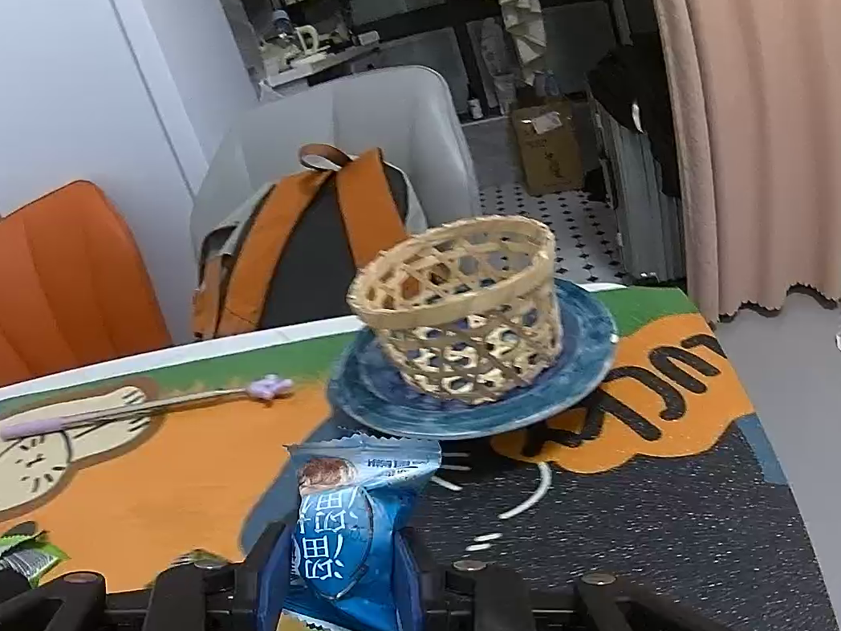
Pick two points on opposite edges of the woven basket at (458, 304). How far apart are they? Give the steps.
Physical span ≈ 9.4 cm
Edges: (379, 342), (553, 284)
Apparent span = √((553 - 379)² + (342 - 284)²) = 183 px
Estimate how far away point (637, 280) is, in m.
1.67
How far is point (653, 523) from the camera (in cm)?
23.1
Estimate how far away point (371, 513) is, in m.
0.14
